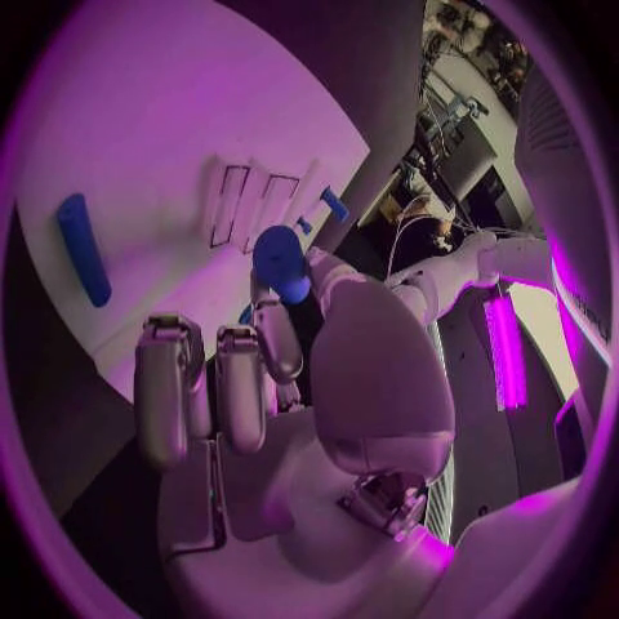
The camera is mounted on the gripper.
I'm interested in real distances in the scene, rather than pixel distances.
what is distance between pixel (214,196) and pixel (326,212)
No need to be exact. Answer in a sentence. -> The distance from pixel (214,196) to pixel (326,212) is 25 centimetres.
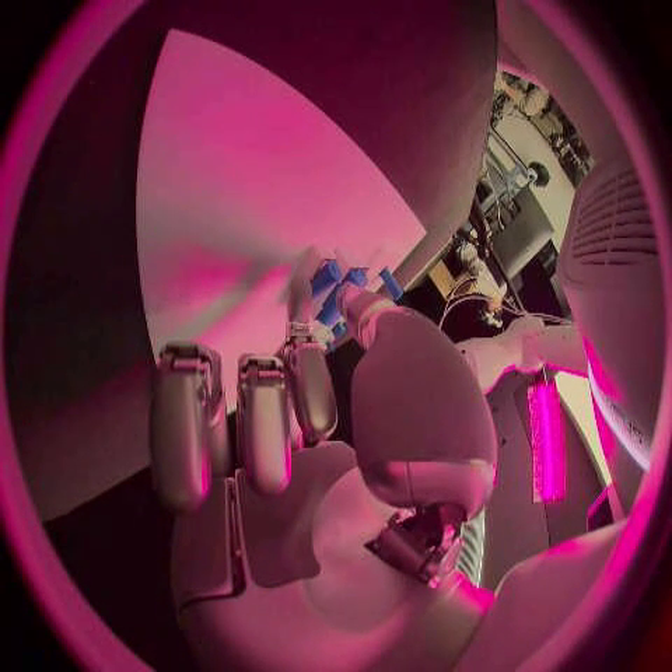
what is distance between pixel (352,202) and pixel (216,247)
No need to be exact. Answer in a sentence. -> The distance from pixel (352,202) to pixel (216,247) is 9 centimetres.
